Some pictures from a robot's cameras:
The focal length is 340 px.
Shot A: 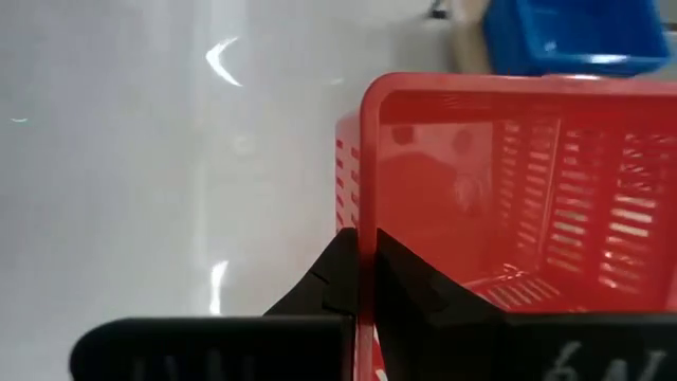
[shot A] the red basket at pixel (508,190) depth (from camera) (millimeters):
187
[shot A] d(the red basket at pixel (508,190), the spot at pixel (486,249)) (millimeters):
34
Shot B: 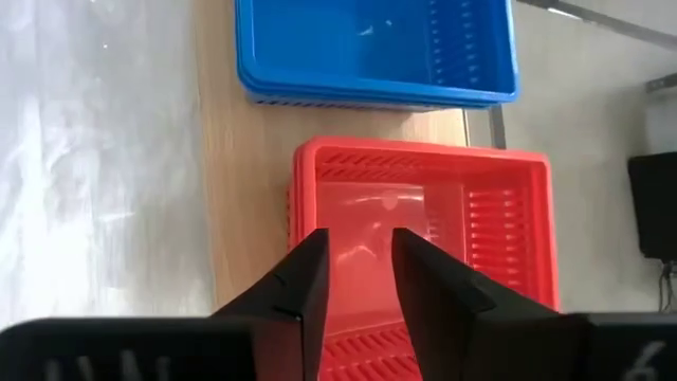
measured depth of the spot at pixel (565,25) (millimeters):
1884
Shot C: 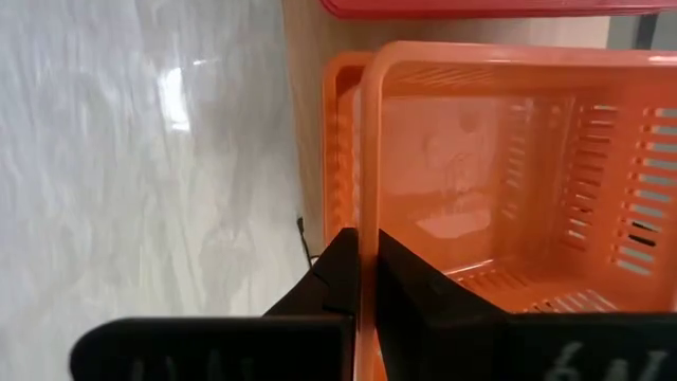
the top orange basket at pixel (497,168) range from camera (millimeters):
223
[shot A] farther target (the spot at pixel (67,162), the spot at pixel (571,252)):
spot at pixel (67,162)
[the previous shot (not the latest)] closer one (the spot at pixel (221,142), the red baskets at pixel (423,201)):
spot at pixel (221,142)
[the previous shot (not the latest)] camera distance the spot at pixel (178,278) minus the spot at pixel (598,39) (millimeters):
-1796
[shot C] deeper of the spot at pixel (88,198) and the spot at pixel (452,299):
spot at pixel (88,198)
